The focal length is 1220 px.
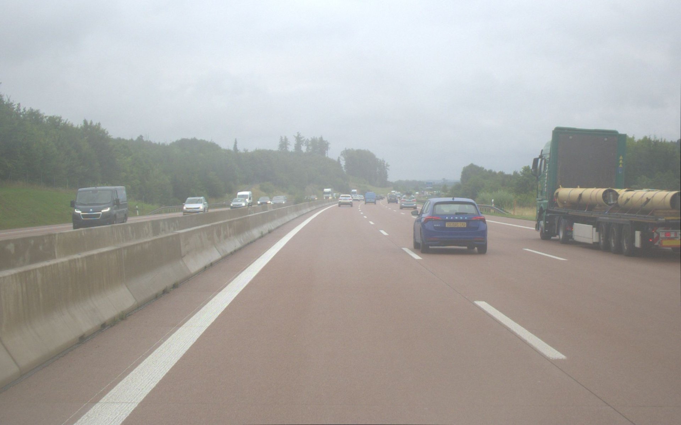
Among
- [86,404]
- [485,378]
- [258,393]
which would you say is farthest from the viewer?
[485,378]

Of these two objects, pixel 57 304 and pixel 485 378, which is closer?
pixel 485 378

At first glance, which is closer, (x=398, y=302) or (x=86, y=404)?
(x=86, y=404)

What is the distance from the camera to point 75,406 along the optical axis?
28.5 ft

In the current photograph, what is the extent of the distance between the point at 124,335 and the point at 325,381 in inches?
146

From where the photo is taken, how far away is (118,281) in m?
14.6

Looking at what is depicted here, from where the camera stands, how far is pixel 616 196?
111 feet

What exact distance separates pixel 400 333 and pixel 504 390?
12.9 feet

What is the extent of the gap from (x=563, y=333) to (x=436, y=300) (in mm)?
4276

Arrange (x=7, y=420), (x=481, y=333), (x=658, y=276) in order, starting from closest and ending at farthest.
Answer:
(x=7, y=420) < (x=481, y=333) < (x=658, y=276)

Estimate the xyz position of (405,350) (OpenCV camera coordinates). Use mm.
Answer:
(666, 1407, 12089)

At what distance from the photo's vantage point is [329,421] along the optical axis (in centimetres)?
818

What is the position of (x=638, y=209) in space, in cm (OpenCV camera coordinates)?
(802, 4, 3247)

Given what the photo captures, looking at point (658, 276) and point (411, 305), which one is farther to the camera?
point (658, 276)

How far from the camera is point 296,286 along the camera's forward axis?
19.9m

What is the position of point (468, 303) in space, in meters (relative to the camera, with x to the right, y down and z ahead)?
(1.82, 1.33, 17.08)

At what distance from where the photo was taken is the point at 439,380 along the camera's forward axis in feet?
33.3

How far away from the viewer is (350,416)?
8.33 m

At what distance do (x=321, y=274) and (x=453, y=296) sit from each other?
504 centimetres

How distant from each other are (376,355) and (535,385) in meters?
2.13

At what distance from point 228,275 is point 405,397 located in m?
13.8

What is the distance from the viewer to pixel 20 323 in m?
10.1

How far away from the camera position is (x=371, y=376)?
1027 centimetres
